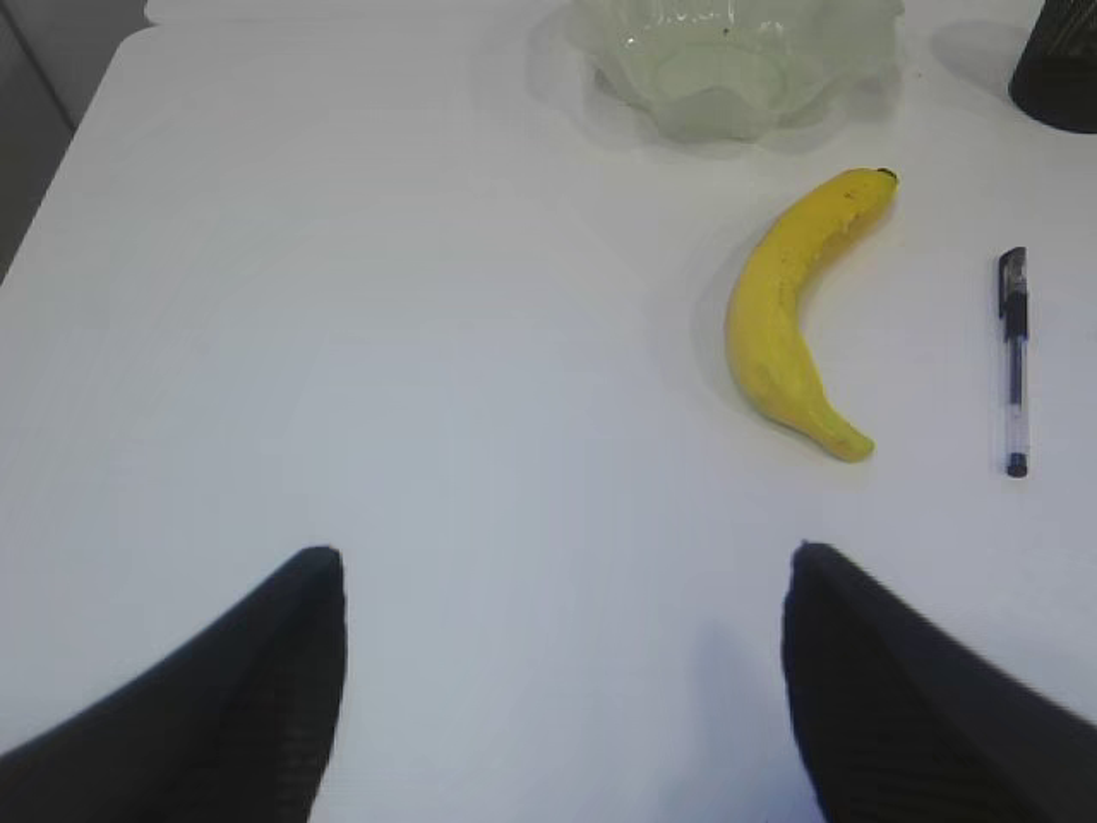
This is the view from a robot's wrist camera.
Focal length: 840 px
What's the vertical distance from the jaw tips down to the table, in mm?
Roughly 232 millimetres.

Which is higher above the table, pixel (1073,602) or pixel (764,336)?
Pixel (764,336).

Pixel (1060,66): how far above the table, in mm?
Roughly 32 millimetres.

